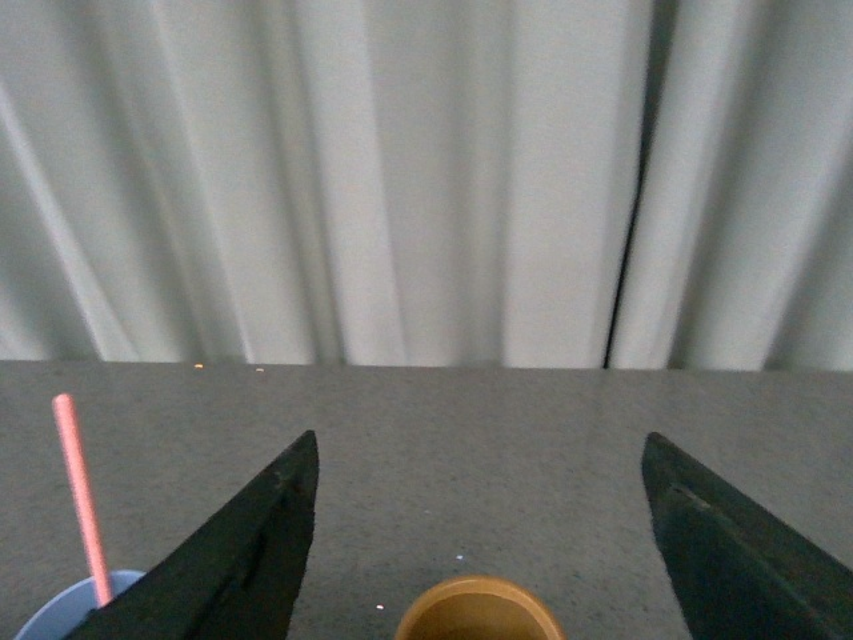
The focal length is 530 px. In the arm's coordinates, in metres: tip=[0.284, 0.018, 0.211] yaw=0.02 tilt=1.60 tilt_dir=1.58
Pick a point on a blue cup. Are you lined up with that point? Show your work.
Blue cup: pixel (57, 619)
Going straight down, the gripper lands: below the picture
Offset right in the picture ≈ -0.223 m
Offset up in the picture ≈ 0.103 m
Picture right, in the arm's axes = (cos(yaw), sin(yaw)) = (cos(0.02), sin(0.02)) = (1.000, 0.020)
Picture up, in the arm's axes = (-sin(yaw), cos(yaw)) = (-0.020, 1.000)
Move = offset right × picture right + offset up × picture up = -0.223 × (1.000, 0.020) + 0.103 × (-0.020, 1.000) = (-0.225, 0.099) m
Goal = tip + move = (0.284, 0.018) + (-0.225, 0.099) = (0.059, 0.117) m
Distance to move = √((-0.225)² + 0.099²) = 0.246 m
Lined up (within 0.02 m)? 0.246 ≥ 0.02, so no
